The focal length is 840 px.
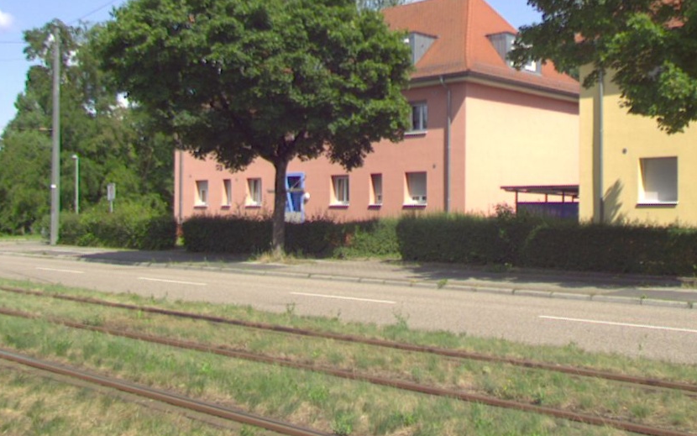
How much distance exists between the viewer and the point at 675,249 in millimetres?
19838

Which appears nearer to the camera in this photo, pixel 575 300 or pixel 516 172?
pixel 575 300

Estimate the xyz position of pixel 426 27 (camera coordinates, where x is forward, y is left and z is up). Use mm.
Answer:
(37778, -3597, 8460)

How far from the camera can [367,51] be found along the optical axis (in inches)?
995

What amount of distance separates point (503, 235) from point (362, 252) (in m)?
6.33

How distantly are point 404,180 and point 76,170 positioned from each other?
36.2 m

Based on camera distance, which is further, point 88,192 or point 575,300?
point 88,192

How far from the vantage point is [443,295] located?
18.1 m

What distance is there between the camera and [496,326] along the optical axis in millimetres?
11611

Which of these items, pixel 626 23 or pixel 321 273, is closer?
pixel 626 23

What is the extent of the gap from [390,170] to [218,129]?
10038 millimetres

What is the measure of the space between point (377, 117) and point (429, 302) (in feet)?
35.4

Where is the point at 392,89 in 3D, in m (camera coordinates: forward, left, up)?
(25.76, -1.40, 3.87)

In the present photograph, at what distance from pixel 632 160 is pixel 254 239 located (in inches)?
546

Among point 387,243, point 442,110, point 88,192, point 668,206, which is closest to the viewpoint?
point 668,206

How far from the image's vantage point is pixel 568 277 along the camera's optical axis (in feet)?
70.2

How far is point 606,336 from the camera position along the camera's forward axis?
10.7 meters

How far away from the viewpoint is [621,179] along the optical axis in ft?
81.8

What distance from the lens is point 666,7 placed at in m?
17.8

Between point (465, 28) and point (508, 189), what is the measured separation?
26.0ft

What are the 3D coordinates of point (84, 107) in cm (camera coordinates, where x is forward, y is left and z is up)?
(7347, 2266, 929)

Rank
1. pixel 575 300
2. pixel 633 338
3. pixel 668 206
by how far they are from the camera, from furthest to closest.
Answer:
1. pixel 668 206
2. pixel 575 300
3. pixel 633 338

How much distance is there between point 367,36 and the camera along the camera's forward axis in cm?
2588
